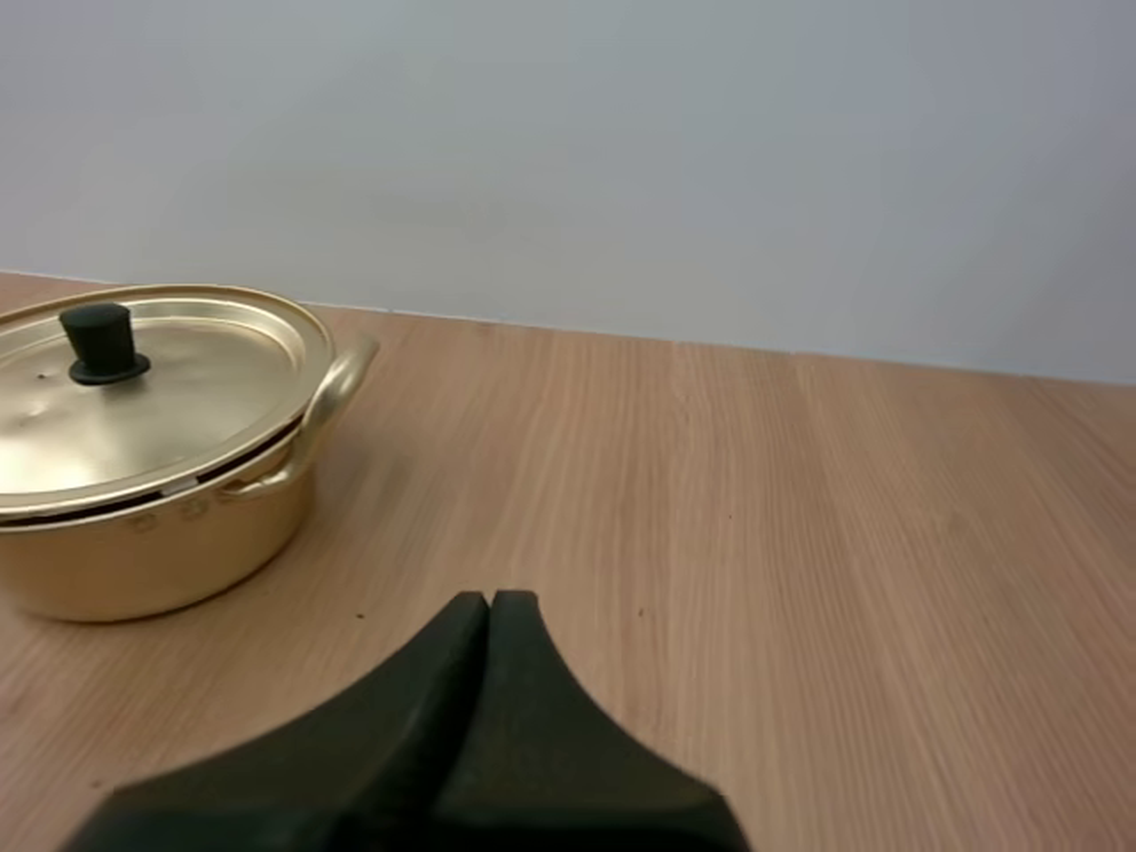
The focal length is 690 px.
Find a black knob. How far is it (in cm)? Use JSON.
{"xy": [100, 336], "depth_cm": 25.5}
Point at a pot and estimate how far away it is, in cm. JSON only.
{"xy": [167, 412], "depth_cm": 25.4}
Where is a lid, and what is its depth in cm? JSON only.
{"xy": [116, 416], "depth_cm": 24.9}
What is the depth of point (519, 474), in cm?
35.2
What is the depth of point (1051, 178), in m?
0.399
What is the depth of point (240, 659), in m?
0.253
